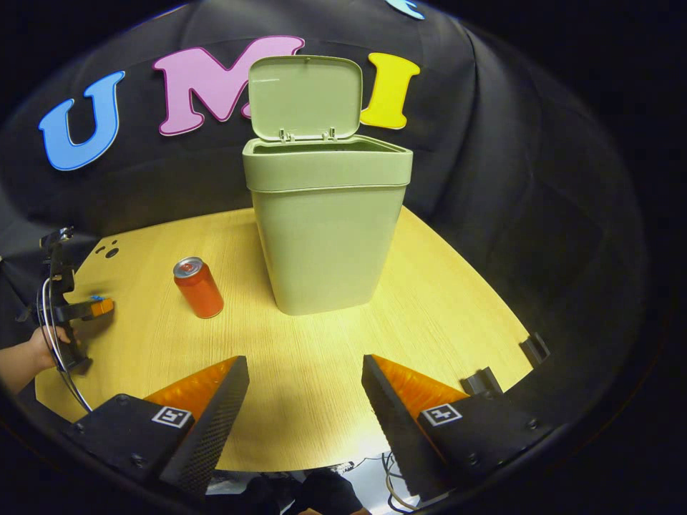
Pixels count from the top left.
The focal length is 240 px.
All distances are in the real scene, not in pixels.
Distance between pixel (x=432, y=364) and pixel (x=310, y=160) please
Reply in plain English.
My estimate is 35.5 centimeters.
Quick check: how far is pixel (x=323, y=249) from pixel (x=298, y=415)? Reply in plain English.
About 25.1 centimeters, straight-line.
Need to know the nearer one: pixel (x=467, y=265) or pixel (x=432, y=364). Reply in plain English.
Pixel (x=432, y=364) is closer.
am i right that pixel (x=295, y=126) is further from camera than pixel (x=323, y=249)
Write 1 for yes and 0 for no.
1
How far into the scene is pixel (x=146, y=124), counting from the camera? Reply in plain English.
The depth is 30.2 centimeters.
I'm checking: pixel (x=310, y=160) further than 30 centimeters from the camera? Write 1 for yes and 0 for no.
0
